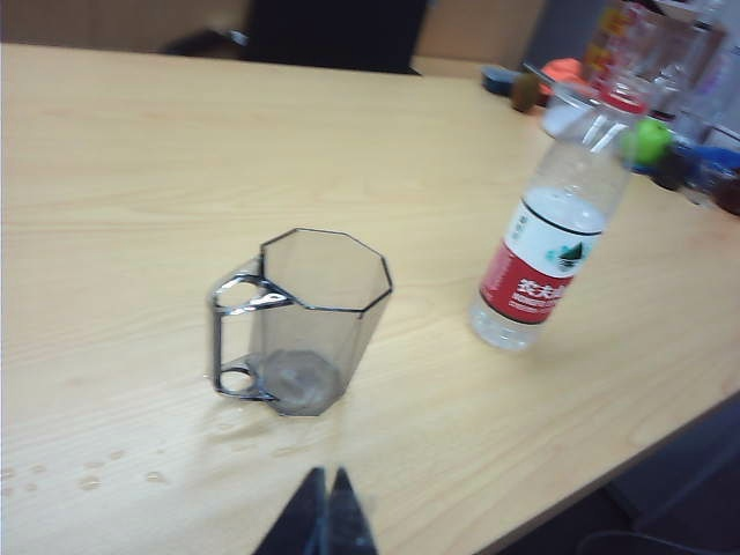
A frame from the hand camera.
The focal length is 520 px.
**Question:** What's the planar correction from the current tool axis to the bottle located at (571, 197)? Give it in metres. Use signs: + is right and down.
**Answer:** [+0.145, +0.054]

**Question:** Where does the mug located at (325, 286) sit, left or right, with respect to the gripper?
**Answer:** left

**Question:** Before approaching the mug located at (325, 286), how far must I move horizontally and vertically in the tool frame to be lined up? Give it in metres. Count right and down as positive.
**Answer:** [-0.030, +0.097]

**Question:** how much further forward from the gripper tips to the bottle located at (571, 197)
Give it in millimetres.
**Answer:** 299

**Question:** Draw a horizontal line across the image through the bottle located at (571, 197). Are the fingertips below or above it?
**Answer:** below

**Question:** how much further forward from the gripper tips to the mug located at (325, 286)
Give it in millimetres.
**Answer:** 243

